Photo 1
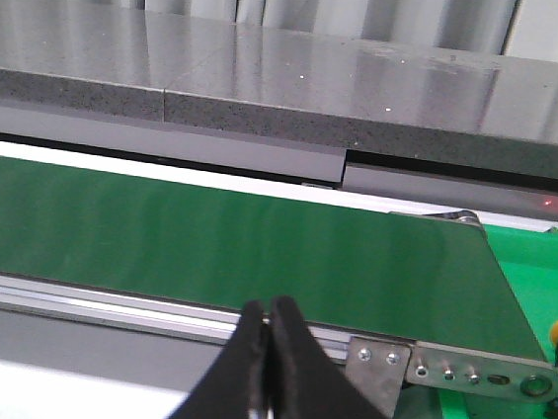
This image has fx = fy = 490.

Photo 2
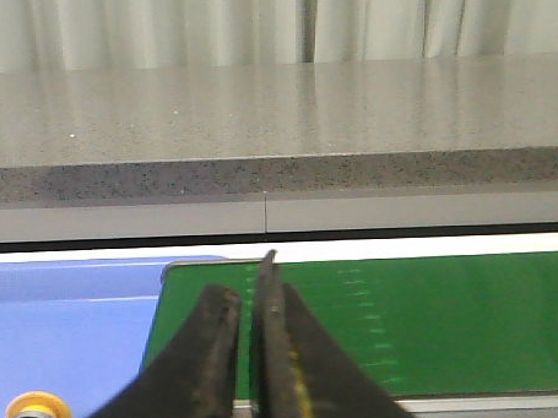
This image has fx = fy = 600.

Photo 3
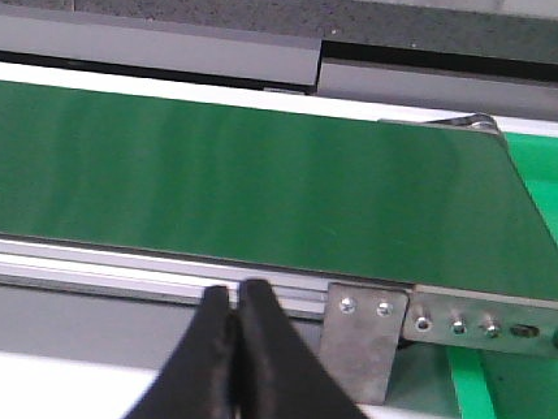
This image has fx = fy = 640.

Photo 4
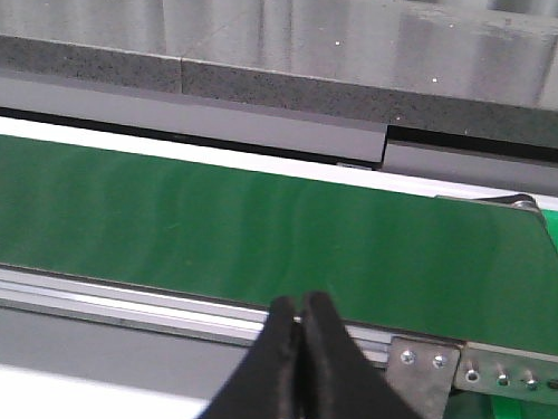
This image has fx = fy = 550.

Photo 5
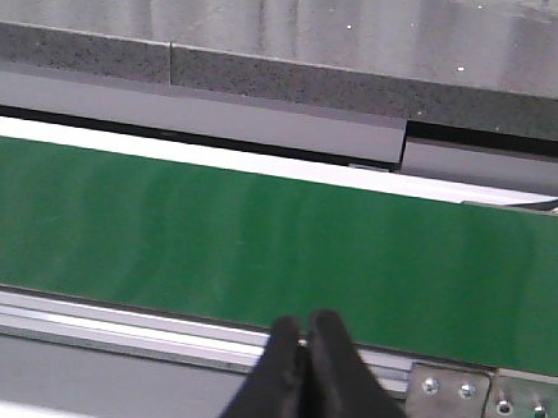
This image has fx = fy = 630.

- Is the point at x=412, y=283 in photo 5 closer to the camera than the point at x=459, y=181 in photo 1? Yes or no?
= Yes
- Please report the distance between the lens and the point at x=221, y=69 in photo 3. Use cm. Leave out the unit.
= 57.9
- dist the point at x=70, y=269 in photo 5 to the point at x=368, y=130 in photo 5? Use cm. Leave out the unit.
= 34.2
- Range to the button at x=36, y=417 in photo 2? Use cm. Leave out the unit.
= 35.3
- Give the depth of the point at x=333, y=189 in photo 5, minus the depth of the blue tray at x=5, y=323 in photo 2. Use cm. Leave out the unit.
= -10.4
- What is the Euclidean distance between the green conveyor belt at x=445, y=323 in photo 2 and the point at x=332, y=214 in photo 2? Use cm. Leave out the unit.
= 27.8
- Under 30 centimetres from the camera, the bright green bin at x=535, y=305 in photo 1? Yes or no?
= No
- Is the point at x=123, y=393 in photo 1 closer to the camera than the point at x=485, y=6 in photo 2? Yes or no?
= Yes
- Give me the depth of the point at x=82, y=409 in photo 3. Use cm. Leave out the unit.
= 29.5
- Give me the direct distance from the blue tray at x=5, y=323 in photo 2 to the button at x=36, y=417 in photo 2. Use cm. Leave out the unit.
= 17.9
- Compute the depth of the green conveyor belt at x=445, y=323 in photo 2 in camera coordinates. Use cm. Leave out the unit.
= 37.2
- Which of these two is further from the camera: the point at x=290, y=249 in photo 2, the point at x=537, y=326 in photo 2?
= point at x=290, y=249 in photo 2
